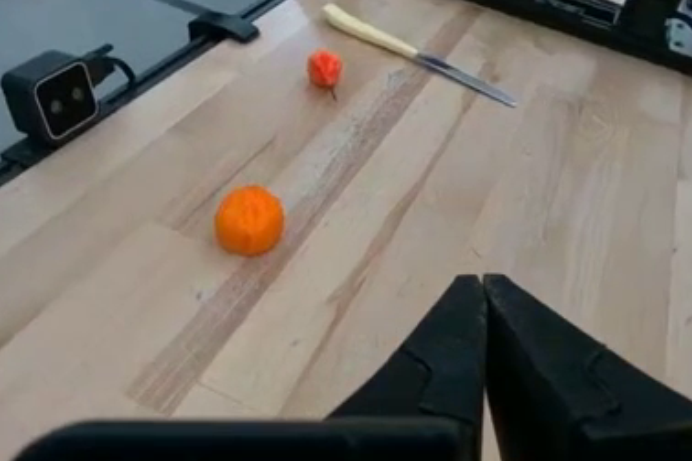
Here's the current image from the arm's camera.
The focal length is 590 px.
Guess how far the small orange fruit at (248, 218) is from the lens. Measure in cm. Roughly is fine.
35 cm
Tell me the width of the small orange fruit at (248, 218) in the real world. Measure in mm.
41 mm
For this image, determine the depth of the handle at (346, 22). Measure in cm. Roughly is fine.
58 cm
